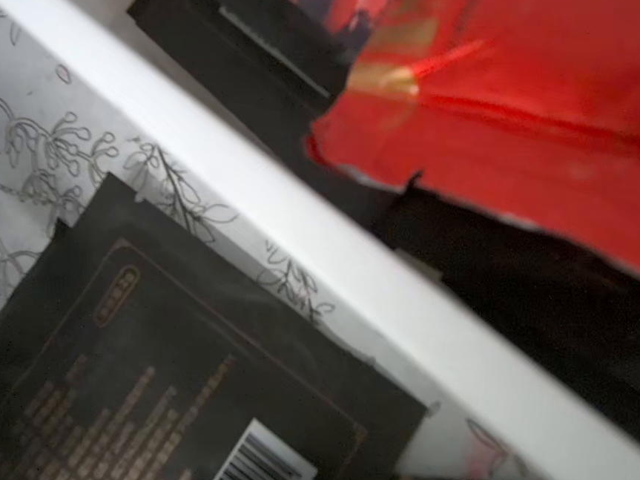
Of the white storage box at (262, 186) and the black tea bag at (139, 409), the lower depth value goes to the white storage box.
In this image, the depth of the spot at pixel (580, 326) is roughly 0.08 m.
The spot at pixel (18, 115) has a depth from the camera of 0.13 m.
